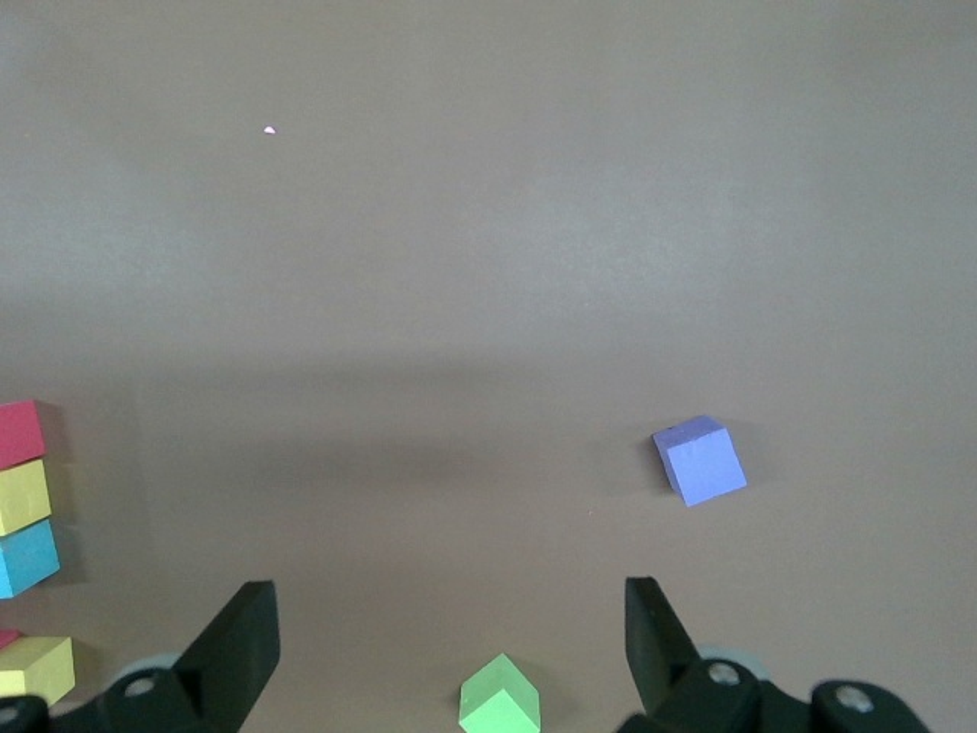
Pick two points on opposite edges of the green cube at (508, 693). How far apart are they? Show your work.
Real span ≈ 8.1 cm
Edge pixels: (461, 693), (538, 693)
Span in pixels = 538 − 461 = 77 px
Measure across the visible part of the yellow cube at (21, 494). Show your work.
Real span ≈ 6.4 cm
Edge pixels: (17, 466), (26, 526)
Span in pixels = √((26 − 17)² + (526 − 466)²) = 61 px
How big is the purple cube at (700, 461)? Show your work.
Real span ≈ 7.5 cm
Edge pixels: (686, 422), (714, 497)
Span in pixels = √((714 − 686)² + (497 − 422)²) = 80 px
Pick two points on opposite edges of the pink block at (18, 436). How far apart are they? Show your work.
Real span ≈ 6.2 cm
Edge pixels: (11, 403), (23, 461)
Span in pixels = √((23 − 11)² + (461 − 403)²) = 59 px
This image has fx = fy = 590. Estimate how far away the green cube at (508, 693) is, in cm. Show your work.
Distance = focal length × real span ÷ span in pixels = 590 × 8.1 ÷ 77 = 62.1 cm
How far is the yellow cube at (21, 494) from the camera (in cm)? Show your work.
Distance = focal length × real span ÷ span in pixels = 590 × 6.4 ÷ 61 = 61.9 cm
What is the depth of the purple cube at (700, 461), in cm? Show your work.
Distance = focal length × real span ÷ span in pixels = 590 × 7.5 ÷ 80 = 55.3 cm
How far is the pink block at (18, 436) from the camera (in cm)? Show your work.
Distance = focal length × real span ÷ span in pixels = 590 × 6.2 ÷ 59 = 62.0 cm
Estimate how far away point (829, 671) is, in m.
0.618
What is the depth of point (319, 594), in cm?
63.9
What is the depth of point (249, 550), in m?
0.637
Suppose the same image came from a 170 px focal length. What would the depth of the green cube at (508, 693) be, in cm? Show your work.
Distance = focal length × real span ÷ span in pixels = 170 × 8.1 ÷ 77 = 17.9 cm
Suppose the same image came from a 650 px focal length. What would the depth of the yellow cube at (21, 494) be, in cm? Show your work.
Distance = focal length × real span ÷ span in pixels = 650 × 6.4 ÷ 61 = 68.2 cm
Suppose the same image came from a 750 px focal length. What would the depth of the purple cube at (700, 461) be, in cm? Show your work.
Distance = focal length × real span ÷ span in pixels = 750 × 7.5 ÷ 80 = 70.3 cm
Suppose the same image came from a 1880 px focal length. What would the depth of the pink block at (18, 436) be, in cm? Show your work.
Distance = focal length × real span ÷ span in pixels = 1880 × 6.2 ÷ 59 = 197.6 cm
